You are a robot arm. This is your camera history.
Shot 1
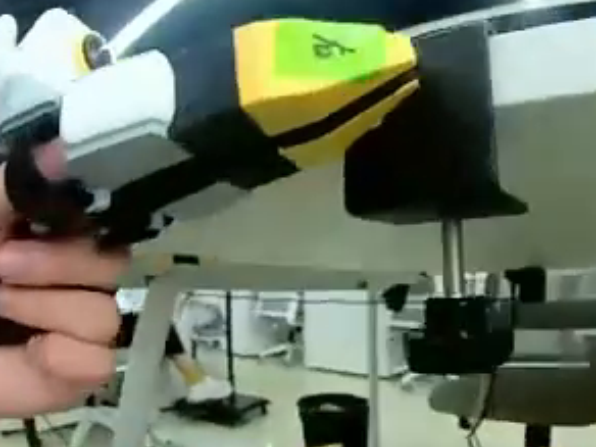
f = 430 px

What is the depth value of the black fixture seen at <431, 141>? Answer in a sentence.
In this image, the depth of the black fixture seen at <431, 141> is roughly 11 cm.
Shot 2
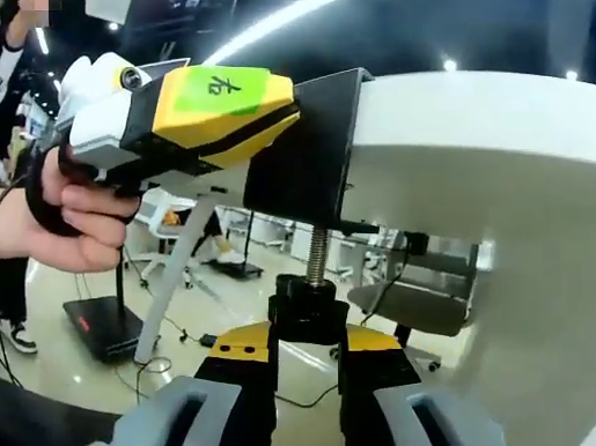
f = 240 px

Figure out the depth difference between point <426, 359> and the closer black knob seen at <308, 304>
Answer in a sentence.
The range offset of point <426, 359> beyond the black knob seen at <308, 304> is 88 cm.
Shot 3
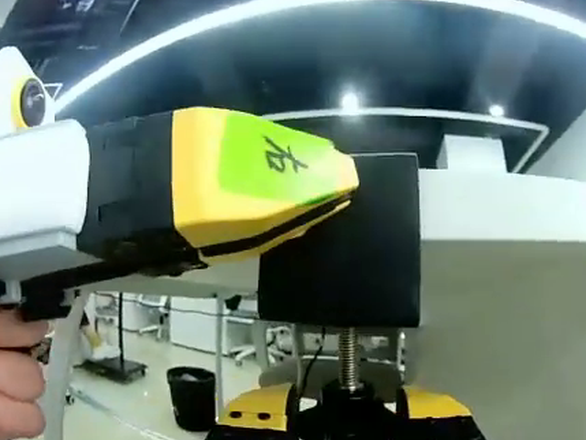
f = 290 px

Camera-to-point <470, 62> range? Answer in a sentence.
As far as I can tell, point <470, 62> is 215 cm from the camera.
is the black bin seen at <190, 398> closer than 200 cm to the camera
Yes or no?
Yes
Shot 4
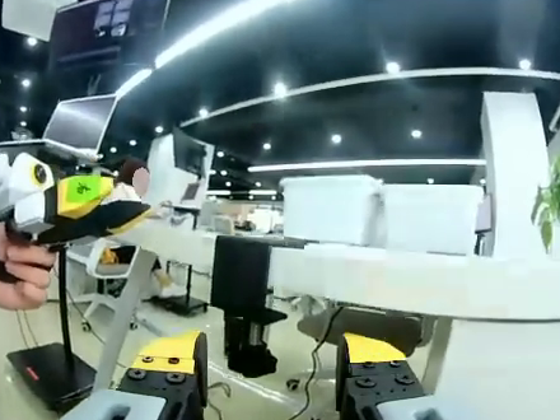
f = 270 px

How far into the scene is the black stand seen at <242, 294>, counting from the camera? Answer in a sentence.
The depth at the black stand seen at <242, 294> is 17 cm.
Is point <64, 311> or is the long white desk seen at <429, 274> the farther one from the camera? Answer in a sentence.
As for point <64, 311> and the long white desk seen at <429, 274>, the farther away is point <64, 311>.
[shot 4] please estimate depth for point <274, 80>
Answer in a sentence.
In camera coordinates, point <274, 80> has a depth of 347 cm.
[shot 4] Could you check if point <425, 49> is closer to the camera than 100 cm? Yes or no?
No
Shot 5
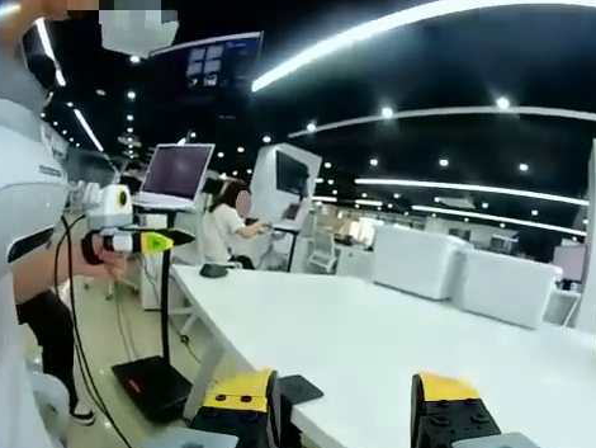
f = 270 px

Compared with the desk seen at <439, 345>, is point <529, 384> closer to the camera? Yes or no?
Yes
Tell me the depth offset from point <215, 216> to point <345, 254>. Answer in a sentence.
From the viewpoint, point <345, 254> is farther than point <215, 216> by approximately 168 cm.
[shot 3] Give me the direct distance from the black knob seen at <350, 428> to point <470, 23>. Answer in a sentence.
The Euclidean distance from the black knob seen at <350, 428> to point <470, 23> measures 285 cm.
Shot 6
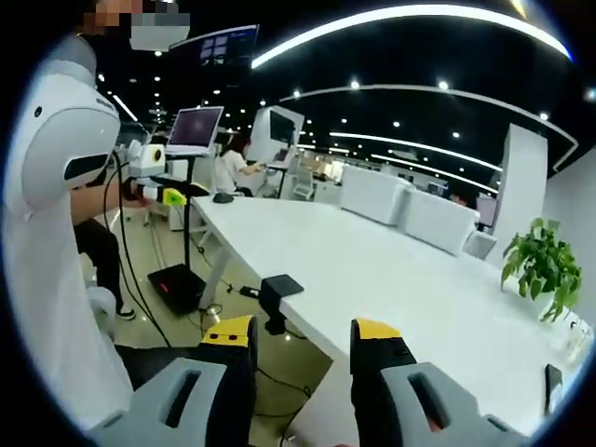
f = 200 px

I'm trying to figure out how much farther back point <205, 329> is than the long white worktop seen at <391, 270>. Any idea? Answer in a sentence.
The range offset of point <205, 329> beyond the long white worktop seen at <391, 270> is 45 cm.
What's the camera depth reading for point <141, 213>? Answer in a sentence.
Point <141, 213> lies at roughly 208 cm from the camera.
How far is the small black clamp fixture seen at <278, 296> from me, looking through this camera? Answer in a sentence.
The small black clamp fixture seen at <278, 296> sits 27 cm from the camera.
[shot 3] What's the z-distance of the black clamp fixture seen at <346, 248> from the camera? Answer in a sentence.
The camera sees the black clamp fixture seen at <346, 248> at a depth of 8 cm.
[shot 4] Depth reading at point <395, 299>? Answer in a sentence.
From where the picture was taken, point <395, 299> is about 12 cm away.
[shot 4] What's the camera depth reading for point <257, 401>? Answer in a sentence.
Point <257, 401> has a depth from the camera of 97 cm.
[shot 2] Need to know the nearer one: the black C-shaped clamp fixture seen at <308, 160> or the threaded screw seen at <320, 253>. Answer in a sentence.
Out of the black C-shaped clamp fixture seen at <308, 160> and the threaded screw seen at <320, 253>, closest to the camera is the black C-shaped clamp fixture.
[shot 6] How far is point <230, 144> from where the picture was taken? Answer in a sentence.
The estimated depth of point <230, 144> from the camera is 180 cm.
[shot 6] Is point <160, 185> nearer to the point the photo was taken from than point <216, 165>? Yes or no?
Yes
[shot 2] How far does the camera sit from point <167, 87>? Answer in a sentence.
The distance between the lens and point <167, 87> is 7 cm.
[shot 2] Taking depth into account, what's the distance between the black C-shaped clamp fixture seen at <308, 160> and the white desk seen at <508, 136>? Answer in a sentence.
Measured point to point, the black C-shaped clamp fixture seen at <308, 160> and the white desk seen at <508, 136> are 6 cm apart.
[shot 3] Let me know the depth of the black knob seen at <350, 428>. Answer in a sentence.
The camera is separated from the black knob seen at <350, 428> by 8 cm.
